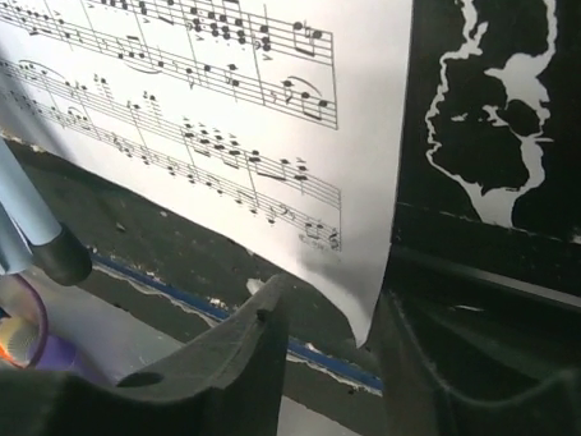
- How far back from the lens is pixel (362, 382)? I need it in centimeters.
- 19.6 cm
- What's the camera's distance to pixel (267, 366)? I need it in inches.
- 3.5 in
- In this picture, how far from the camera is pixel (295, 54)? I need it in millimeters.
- 105 mm
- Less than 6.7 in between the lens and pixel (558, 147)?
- Yes
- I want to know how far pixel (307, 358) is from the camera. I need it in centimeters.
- 21.1 cm
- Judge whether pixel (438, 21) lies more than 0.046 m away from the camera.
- Yes
